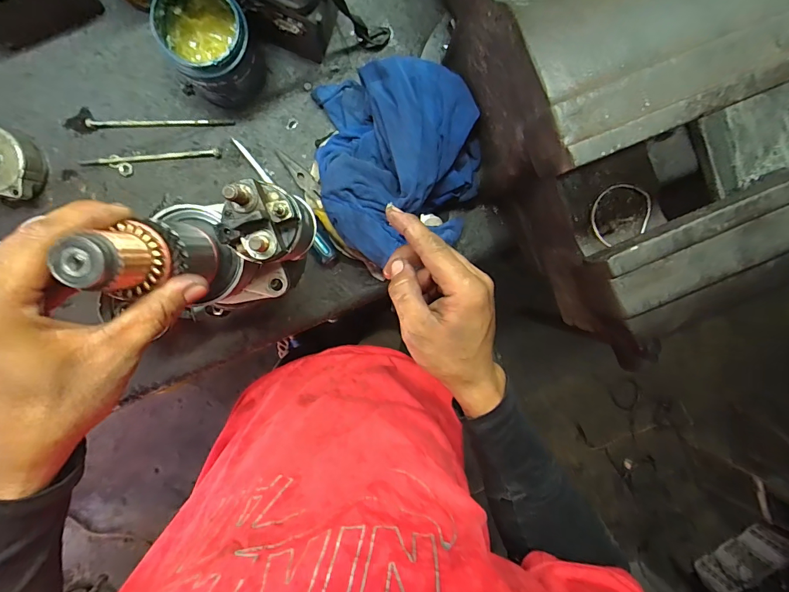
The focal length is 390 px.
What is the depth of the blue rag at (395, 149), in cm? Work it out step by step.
Edges: (382, 58), (382, 267)
Actual size ≈ 24.7 cm
Size in the image = 267 - 58 = 209 px
Depth = focal length · actual size / size in the image = 390 · 24.7 / 209 = 46.1 cm
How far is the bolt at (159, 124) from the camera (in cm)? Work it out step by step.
Edges: (84, 123), (234, 125)
Actual size ≈ 18.6 cm
Size in the image = √((234 - 84)² + (125 - 123)²) = 150 px
Depth = focal length · actual size / size in the image = 390 · 18.6 / 150 = 48.4 cm
